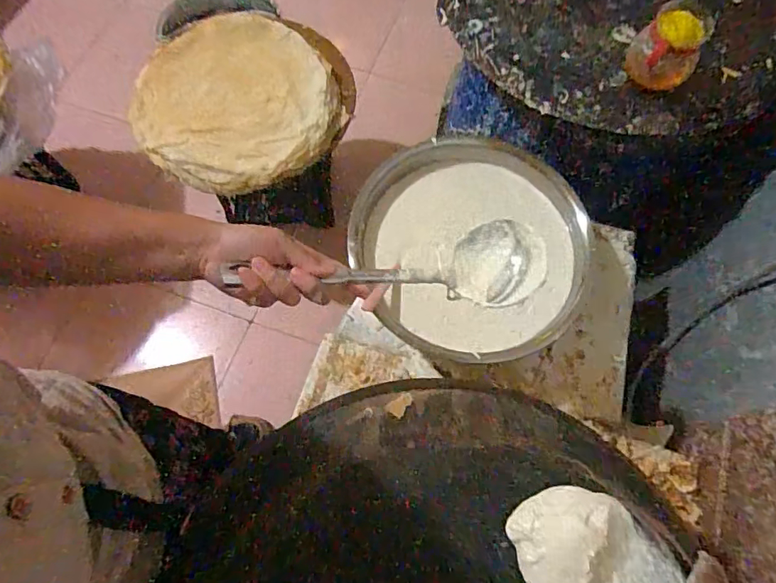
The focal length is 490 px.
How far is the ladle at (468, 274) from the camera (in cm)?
54.3
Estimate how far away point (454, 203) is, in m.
0.78
